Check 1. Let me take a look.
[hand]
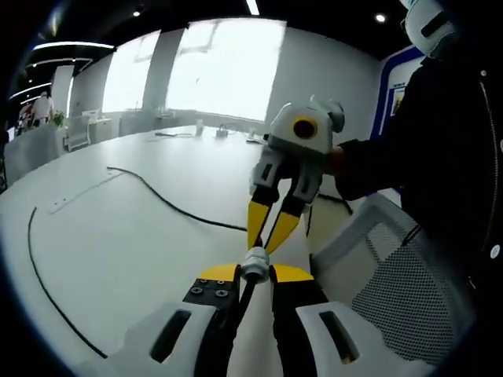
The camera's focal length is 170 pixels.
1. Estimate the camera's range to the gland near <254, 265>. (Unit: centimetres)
11.0
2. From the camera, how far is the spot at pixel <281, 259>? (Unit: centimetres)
27.1
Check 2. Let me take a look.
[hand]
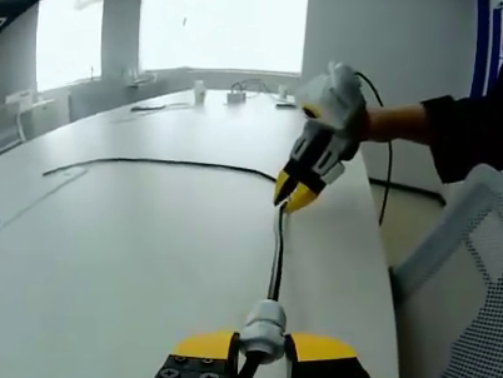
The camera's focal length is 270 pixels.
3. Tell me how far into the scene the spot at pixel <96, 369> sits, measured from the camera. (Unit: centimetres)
15.1
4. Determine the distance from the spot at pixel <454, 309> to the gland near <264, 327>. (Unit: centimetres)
20.0
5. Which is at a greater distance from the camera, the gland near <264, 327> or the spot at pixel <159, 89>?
spot at pixel <159, 89>
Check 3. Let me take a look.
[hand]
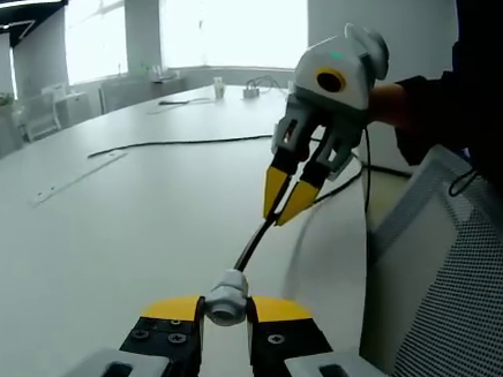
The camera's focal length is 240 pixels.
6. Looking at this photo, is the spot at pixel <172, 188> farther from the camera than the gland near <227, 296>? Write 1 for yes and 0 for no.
1
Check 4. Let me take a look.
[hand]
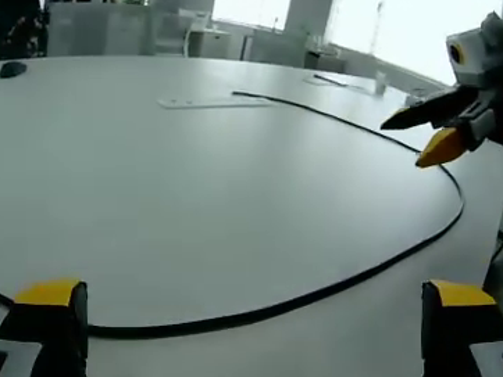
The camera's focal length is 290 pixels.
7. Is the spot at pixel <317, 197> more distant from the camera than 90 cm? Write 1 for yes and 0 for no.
0
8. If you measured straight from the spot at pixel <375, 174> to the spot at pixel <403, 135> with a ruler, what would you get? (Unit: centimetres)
39.3
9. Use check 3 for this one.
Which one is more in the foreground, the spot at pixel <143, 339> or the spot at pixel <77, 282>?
spot at pixel <143, 339>
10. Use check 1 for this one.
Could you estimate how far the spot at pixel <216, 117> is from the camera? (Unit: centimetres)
232.7
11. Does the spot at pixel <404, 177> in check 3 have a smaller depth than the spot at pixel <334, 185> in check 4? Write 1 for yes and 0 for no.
0
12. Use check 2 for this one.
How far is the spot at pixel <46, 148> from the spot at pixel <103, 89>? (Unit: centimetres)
233.5
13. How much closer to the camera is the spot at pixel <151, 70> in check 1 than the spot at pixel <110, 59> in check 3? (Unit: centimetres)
74.7
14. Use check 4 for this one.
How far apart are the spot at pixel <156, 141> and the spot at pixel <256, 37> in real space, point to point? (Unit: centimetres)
333.2
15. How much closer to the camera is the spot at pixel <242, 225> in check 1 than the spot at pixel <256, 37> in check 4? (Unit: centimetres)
289.0
